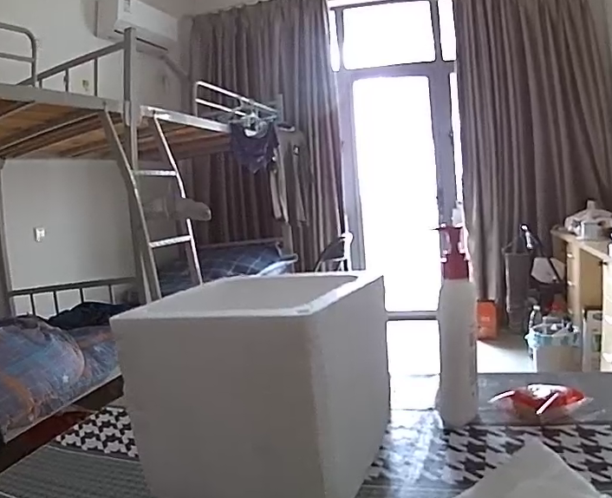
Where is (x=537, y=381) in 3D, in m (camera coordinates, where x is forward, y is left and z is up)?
(0.589, -0.280, -0.156)

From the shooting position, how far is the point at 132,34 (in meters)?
2.174

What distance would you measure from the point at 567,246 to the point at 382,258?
1.504m

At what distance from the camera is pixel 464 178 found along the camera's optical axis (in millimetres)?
3799

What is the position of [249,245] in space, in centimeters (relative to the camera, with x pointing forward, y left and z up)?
(417.6, 44.5, 3.0)

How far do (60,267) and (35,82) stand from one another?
159.4cm

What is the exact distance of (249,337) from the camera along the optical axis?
1.105ft

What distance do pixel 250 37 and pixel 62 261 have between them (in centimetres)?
236.5

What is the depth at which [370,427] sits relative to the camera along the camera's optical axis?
1.391ft

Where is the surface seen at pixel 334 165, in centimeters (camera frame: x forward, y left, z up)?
(404.2, -20.3, 64.2)

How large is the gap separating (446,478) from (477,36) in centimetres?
391.5

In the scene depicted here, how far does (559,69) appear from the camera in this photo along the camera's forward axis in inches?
137.83

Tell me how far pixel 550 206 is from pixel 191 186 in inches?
112.93

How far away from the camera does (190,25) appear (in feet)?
14.338

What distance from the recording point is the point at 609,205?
344.7 cm

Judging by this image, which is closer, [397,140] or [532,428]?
[532,428]

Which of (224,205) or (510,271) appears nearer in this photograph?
(510,271)

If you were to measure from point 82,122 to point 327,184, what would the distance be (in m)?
2.214

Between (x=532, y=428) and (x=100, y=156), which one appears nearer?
(x=532, y=428)

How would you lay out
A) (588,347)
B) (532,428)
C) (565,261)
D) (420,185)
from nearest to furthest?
(532,428)
(588,347)
(565,261)
(420,185)

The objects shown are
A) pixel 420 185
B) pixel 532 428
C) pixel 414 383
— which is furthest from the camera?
pixel 420 185

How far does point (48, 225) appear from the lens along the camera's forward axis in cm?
293.9

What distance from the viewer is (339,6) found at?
4.124 m
